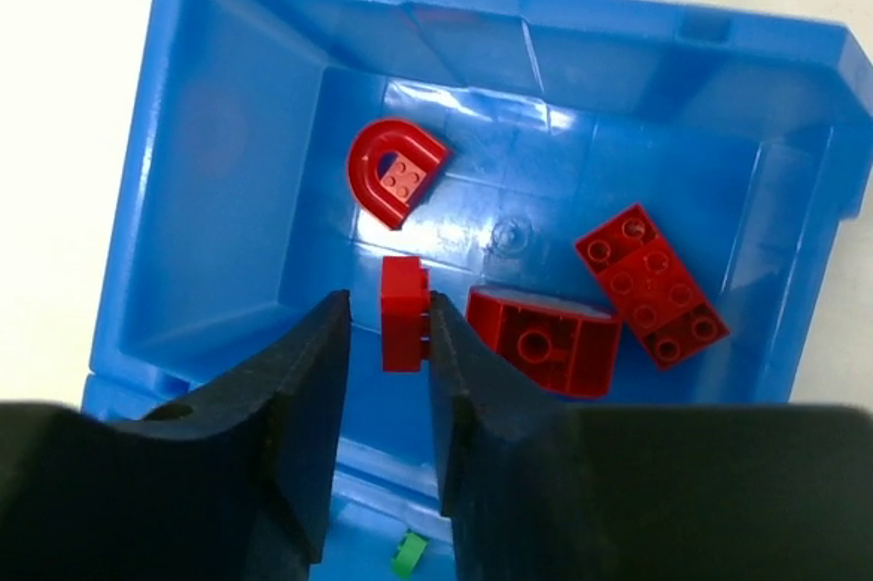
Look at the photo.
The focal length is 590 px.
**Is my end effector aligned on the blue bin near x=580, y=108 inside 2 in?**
no

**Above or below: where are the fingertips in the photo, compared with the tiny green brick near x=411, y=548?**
above

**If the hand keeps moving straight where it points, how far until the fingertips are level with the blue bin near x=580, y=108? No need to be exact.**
around 13 cm

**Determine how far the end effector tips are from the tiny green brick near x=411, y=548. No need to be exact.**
around 19 cm

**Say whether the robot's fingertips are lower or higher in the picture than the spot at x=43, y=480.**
higher

